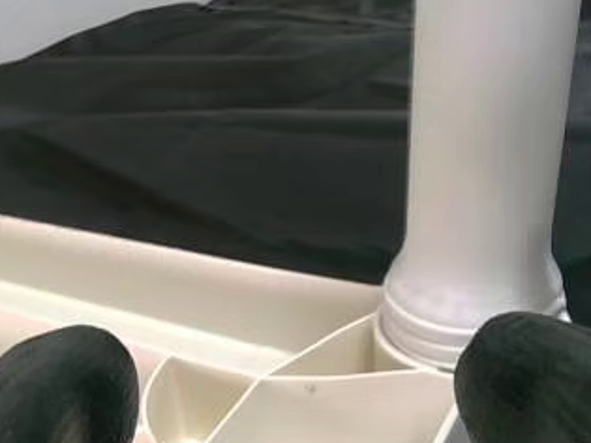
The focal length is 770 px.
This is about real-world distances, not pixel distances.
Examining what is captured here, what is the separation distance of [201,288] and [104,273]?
0.044 meters

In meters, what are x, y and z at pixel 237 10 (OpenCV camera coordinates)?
(-0.061, -0.216, 0.812)

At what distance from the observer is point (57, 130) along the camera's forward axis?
453mm

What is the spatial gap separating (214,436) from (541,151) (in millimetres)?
110

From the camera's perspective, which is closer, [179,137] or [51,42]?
[179,137]

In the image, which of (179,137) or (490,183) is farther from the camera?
(179,137)

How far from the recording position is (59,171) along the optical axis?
16.12 inches

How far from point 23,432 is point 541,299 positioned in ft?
0.575

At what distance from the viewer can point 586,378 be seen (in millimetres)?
75

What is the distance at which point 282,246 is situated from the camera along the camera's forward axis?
338mm

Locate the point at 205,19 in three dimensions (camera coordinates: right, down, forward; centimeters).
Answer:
(-9.1, -20.0, 78.4)

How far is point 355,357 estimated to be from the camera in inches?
8.92

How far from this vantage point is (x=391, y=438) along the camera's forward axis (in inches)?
7.96

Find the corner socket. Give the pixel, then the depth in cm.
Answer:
[471,305], 21.0 cm

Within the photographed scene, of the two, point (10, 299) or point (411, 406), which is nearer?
point (411, 406)

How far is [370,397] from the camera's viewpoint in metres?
0.202

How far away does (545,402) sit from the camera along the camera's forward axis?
0.078 meters

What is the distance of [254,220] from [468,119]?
0.588ft
